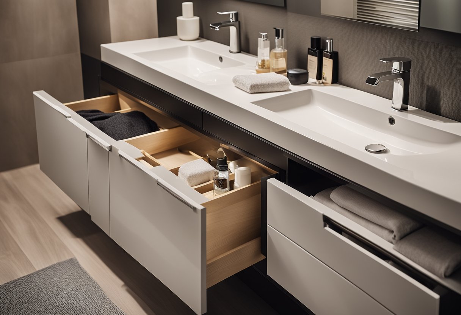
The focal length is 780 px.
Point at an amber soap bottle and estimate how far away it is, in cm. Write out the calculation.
Location: (330, 64)
Edge pixels: (330, 38), (330, 83)
Apparent size = 83 - 38 = 45 px
Physical size: about 15.7 cm
Distance from the camera = focal length * physical size / apparent size = 780 * 15.7 / 45 = 272.1 cm
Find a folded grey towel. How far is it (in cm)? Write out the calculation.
Location: (375, 211)
Edge pixels: (333, 191), (413, 231)
Apparent size = sqrt((413 - 333)^2 + (231 - 191)^2) = 89 px
Physical size: about 24.9 cm
Distance from the camera = focal length * physical size / apparent size = 780 * 24.9 / 89 = 218.2 cm
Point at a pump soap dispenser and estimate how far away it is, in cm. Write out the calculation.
Location: (279, 53)
Edge pixels: (279, 28), (279, 74)
Apparent size = 74 - 28 = 46 px
Physical size: about 16.5 cm
Distance from the camera = focal length * physical size / apparent size = 780 * 16.5 / 46 = 279.8 cm
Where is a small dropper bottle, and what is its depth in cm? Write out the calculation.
Location: (263, 54)
Edge pixels: (262, 72), (264, 32)
Apparent size = sqrt((264 - 262)^2 + (72 - 32)^2) = 40 px
Physical size: about 14.6 cm
Distance from the camera = focal length * physical size / apparent size = 780 * 14.6 / 40 = 284.7 cm
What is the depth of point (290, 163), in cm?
236.3
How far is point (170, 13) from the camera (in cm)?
353.3
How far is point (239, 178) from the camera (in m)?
2.463
